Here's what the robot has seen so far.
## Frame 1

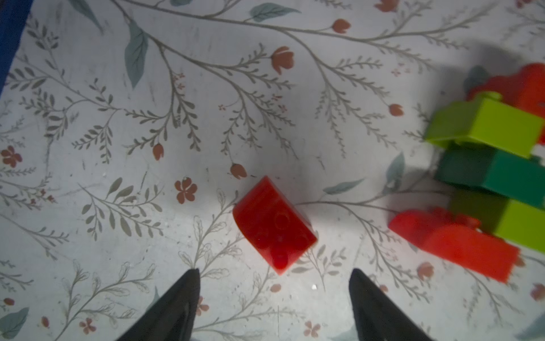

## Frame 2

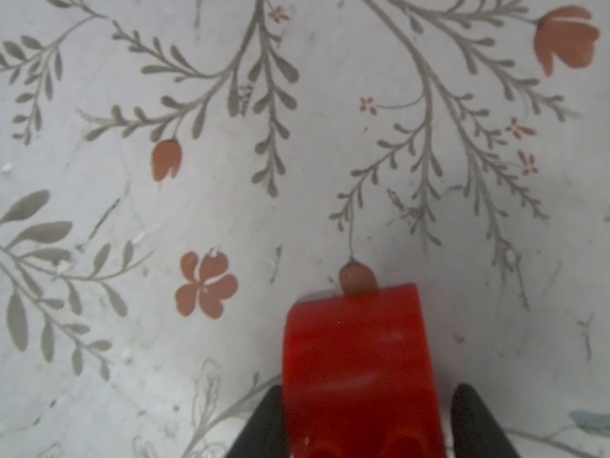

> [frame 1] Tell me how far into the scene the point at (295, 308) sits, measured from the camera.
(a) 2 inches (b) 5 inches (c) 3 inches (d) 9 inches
b
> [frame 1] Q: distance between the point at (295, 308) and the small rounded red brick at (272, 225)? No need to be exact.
3 inches
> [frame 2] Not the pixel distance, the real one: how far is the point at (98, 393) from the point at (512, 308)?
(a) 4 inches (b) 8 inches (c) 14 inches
a
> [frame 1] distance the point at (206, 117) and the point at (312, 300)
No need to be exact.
6 inches
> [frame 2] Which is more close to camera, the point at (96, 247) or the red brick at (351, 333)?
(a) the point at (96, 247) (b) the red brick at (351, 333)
b
